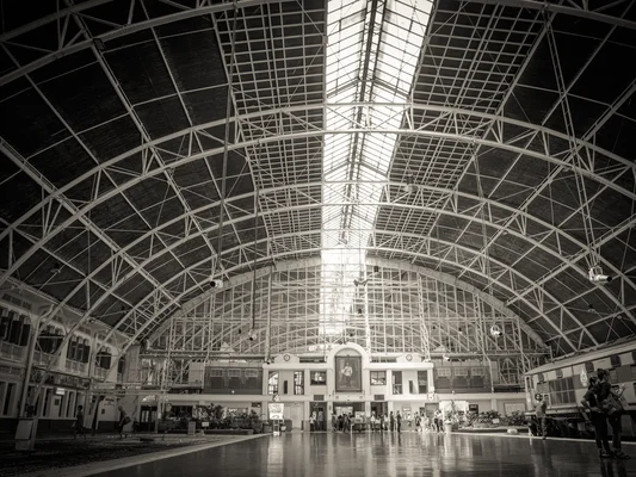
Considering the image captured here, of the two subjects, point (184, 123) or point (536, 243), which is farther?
point (536, 243)

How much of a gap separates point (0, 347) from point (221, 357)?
20.5 m

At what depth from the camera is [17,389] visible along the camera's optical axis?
26.7 meters

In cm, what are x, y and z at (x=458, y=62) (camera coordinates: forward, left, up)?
(2190, -663, 830)

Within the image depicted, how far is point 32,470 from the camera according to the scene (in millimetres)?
7478

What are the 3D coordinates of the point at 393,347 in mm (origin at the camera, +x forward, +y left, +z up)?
(45968, -7435, -10810)

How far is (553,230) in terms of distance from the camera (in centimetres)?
3150

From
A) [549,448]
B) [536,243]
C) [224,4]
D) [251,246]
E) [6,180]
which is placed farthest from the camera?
[251,246]

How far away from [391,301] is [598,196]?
22.7 m

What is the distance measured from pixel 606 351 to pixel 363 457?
26.0 m

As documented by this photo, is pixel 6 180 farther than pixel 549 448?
Yes

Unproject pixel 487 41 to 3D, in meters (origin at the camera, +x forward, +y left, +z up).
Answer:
(20.17, -7.35, 8.57)

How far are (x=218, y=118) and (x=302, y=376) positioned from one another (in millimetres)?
29556

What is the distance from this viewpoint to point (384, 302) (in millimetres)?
45714

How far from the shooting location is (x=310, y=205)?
33.1 m

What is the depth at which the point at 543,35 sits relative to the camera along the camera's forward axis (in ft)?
60.7

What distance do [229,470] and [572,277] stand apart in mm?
35069

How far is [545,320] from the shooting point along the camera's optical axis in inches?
1595

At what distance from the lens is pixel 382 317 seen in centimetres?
4590

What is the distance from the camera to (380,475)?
613 cm

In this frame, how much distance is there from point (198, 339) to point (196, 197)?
2006 centimetres

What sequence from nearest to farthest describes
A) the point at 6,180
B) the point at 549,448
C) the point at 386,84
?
the point at 549,448, the point at 6,180, the point at 386,84

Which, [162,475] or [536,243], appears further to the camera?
[536,243]
